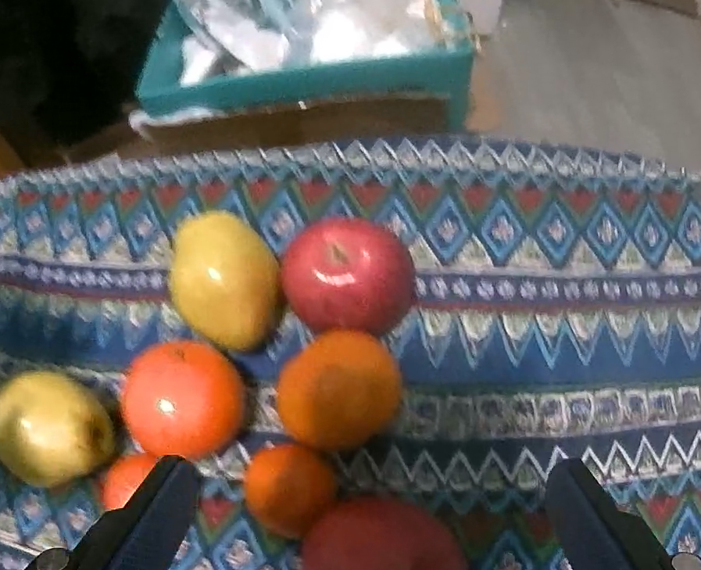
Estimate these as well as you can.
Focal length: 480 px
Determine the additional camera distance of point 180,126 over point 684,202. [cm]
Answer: 20.7 centimetres
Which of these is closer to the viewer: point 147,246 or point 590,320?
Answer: point 590,320
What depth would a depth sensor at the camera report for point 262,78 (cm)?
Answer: 44.2 centimetres
